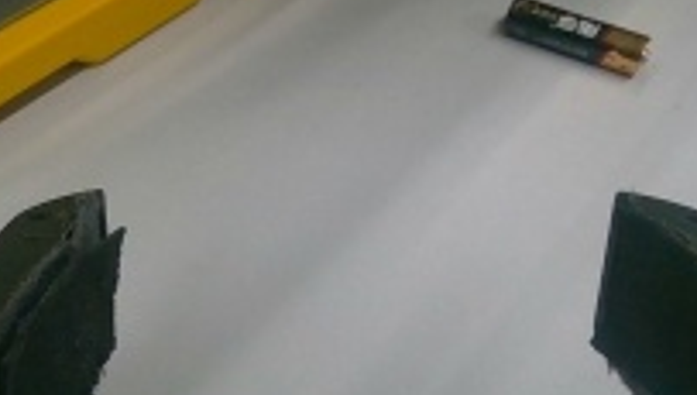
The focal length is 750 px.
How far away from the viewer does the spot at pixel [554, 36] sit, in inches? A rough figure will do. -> about 11 in
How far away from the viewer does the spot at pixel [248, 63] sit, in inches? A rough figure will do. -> about 11 in
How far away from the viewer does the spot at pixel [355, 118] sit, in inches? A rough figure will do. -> about 10 in
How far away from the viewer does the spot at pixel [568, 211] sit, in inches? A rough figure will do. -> about 9 in
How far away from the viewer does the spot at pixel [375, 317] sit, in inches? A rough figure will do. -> about 8 in
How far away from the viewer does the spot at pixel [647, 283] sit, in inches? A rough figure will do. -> about 4 in
